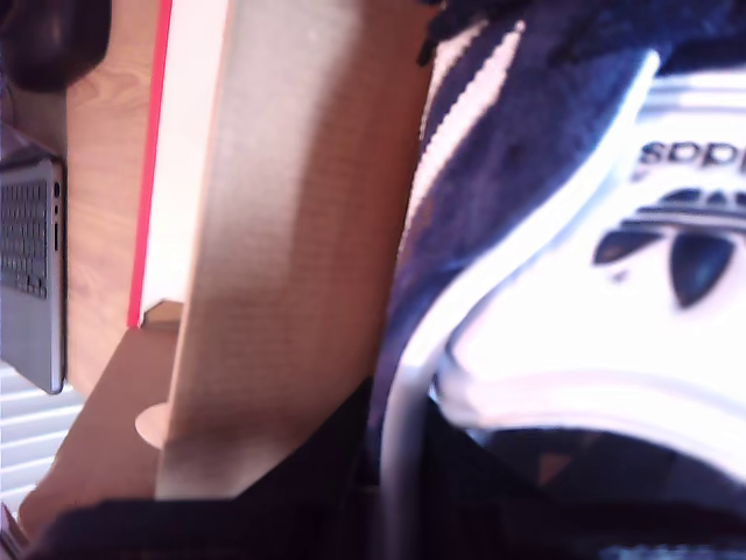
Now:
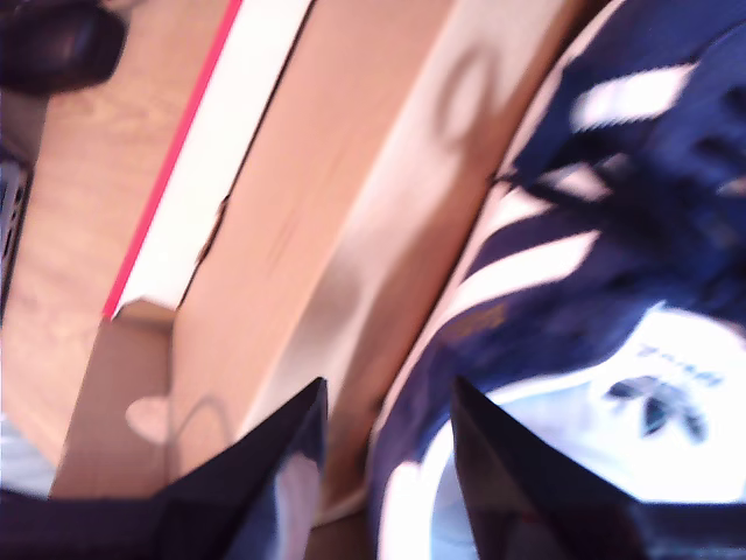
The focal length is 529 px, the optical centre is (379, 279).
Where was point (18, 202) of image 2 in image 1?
[57, 196]
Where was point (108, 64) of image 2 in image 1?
[102, 39]
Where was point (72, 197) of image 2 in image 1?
[97, 181]
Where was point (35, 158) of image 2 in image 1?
[65, 151]
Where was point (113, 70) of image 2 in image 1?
[107, 44]
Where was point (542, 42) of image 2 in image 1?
out of view
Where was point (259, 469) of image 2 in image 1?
on the gripper
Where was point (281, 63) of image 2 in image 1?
out of view
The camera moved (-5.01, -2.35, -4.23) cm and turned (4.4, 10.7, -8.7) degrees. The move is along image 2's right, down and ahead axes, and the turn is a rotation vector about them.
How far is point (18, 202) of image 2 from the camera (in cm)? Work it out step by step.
Same point in image 1: (57, 196)
Lens distortion: small
Corrected for the turn = (57, 196) rotated by (-4.4, -10.7, 8.7) degrees = (-75, 166)
Disparity in x = -75 - 18 = -93 px
Pixels from centre = -75 - 379 = -454 px
Depth = (focal length * move right - pixels from centre * move ahead) / disparity = (529 * (-5.01) - (-454) * (-4.23)) / (-93) = (-2650.29 - 1920.42) / (-93) = -4570.71 / (-93) = 49.1 cm
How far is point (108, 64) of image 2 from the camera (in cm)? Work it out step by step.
Same point in image 1: (102, 39)
Lens distortion: small
Corrected for the turn = (102, 39) rotated by (-4.4, -10.7, 8.7) degrees = (17, 12)
Disparity in x = 17 - 108 = -91 px
Pixels from centre = 17 - 379 = -362 px
Depth = (focal length * move right - pixels from centre * move ahead) / disparity = (529 * (-5.01) - (-362) * (-4.23)) / (-91) = (-2650.29 - 1531.26) / (-91) = -4181.55 / (-91) = 46.0 cm
